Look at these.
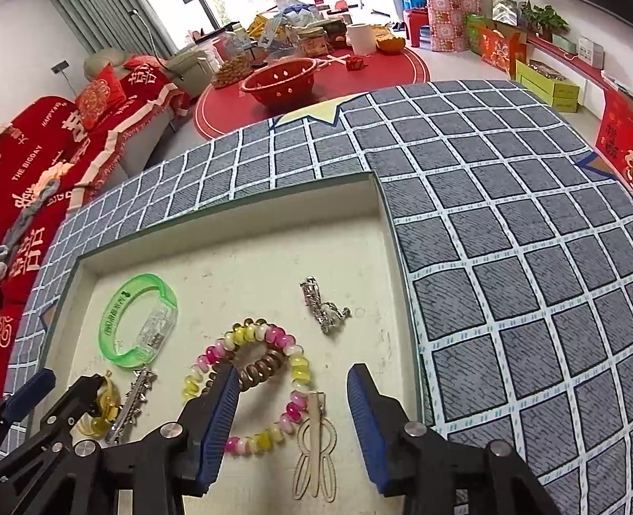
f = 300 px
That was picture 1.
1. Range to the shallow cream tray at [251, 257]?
0.204 meters
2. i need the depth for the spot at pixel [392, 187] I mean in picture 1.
0.213 meters
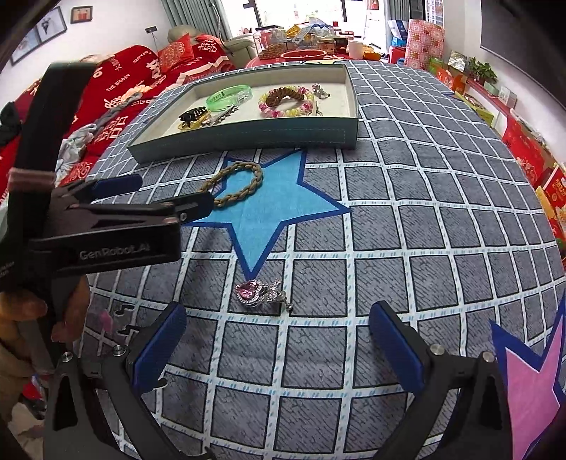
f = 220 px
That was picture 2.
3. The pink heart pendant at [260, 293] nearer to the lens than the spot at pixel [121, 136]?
yep
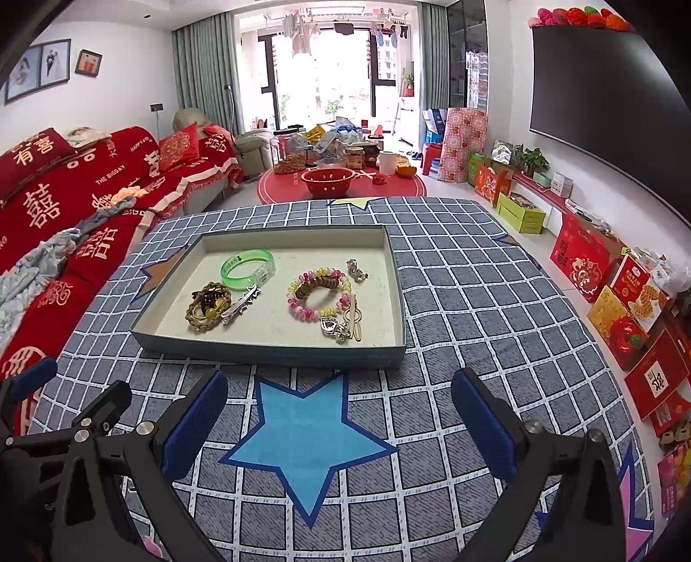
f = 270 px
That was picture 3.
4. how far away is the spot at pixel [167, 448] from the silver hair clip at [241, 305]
0.240 meters
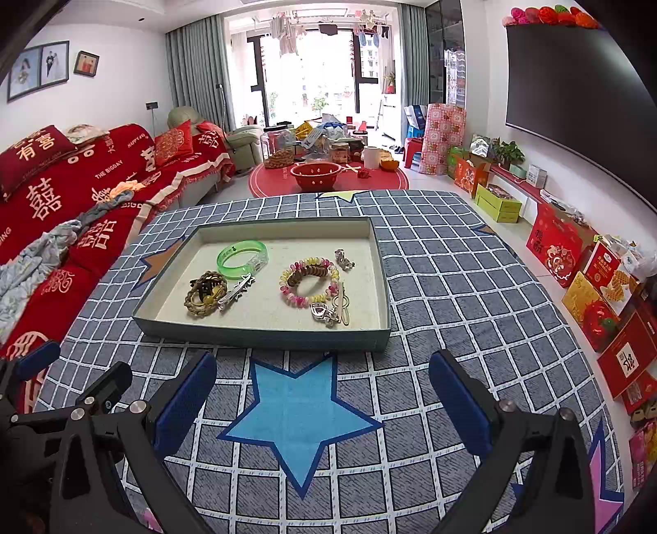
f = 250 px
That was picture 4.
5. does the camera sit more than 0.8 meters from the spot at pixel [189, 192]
yep
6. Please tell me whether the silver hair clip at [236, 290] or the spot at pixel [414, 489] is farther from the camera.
the silver hair clip at [236, 290]
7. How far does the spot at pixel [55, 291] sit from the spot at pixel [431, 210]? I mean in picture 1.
0.426 meters
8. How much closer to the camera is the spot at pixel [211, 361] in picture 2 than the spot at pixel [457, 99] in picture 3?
2.121 meters
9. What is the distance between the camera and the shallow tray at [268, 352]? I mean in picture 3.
0.217 meters
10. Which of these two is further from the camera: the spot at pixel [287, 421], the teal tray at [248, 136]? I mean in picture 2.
the teal tray at [248, 136]
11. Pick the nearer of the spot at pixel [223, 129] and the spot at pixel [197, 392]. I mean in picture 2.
the spot at pixel [197, 392]
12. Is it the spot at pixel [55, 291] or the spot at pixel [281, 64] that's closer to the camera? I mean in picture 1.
the spot at pixel [55, 291]
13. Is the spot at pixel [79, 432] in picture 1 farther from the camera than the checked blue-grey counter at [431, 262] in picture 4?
nope
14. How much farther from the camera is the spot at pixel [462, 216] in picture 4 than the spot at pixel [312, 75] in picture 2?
0.155 meters
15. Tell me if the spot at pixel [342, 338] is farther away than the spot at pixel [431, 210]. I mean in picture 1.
nope
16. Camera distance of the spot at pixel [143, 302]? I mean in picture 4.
0.258 meters
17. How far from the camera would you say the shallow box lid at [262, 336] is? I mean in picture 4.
0.224 meters
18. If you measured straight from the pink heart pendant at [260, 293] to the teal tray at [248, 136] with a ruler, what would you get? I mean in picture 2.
0.151 meters
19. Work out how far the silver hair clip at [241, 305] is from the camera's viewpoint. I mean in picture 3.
0.285 meters
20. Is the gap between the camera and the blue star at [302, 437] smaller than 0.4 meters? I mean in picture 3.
yep
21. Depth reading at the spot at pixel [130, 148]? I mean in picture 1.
1.245 meters
